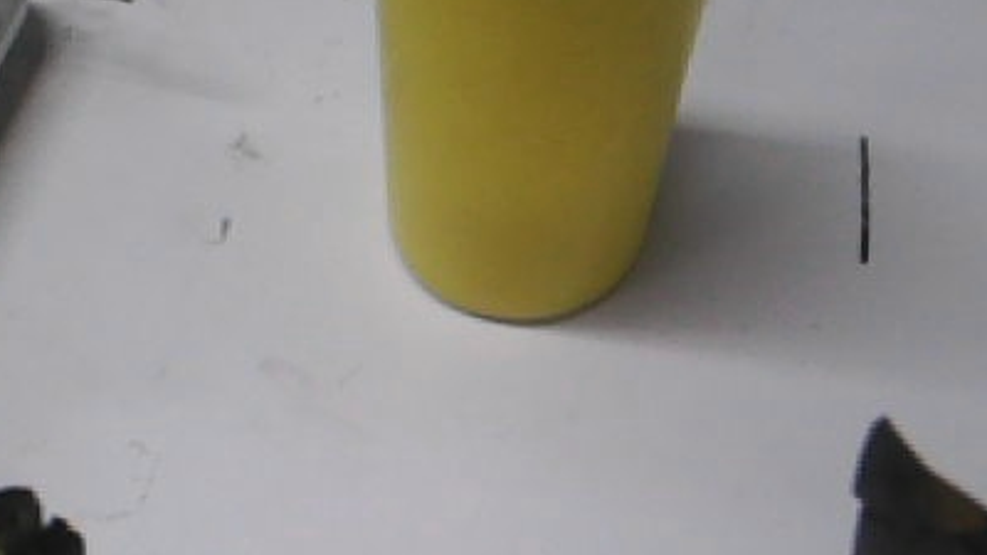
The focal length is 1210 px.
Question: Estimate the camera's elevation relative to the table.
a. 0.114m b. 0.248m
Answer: b

